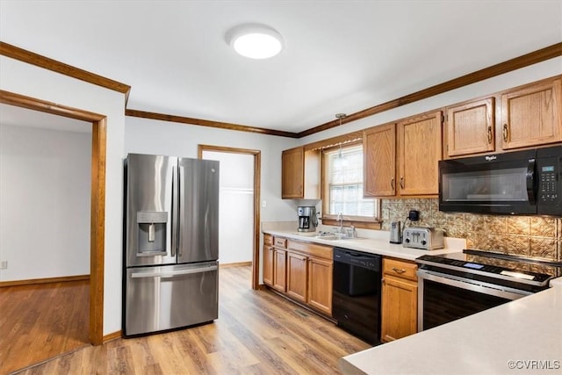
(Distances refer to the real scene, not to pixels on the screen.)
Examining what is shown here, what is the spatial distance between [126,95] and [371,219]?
3.00 meters

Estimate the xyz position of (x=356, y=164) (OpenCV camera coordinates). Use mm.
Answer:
(987, -297, 4145)

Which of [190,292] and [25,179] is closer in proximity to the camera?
[190,292]

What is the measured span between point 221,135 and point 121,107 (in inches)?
64.5

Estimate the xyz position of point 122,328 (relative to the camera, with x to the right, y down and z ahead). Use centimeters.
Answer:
(-154, 136, 310)

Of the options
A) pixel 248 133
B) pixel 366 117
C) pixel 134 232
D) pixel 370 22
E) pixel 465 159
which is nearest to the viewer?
pixel 370 22

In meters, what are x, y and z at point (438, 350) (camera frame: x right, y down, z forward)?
(0.40, 0.41, 0.81)

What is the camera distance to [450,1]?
5.79 feet

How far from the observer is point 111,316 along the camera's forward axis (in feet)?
9.88

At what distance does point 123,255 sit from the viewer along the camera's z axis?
3117 millimetres

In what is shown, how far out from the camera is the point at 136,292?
310cm

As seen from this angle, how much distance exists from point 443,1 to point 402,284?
6.67 ft

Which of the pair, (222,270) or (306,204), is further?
(222,270)

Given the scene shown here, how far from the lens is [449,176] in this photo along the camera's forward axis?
258 centimetres

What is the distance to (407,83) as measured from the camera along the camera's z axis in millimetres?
2977

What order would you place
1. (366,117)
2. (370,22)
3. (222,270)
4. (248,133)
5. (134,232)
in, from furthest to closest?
(222,270) → (248,133) → (366,117) → (134,232) → (370,22)

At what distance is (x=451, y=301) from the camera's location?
7.37ft

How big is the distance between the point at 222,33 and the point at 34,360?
116 inches

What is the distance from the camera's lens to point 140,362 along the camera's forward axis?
2600 millimetres

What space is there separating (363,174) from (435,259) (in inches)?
51.7

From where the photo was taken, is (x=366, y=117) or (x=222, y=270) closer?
(x=366, y=117)

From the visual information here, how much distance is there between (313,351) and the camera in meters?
2.80

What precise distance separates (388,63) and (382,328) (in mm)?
2246
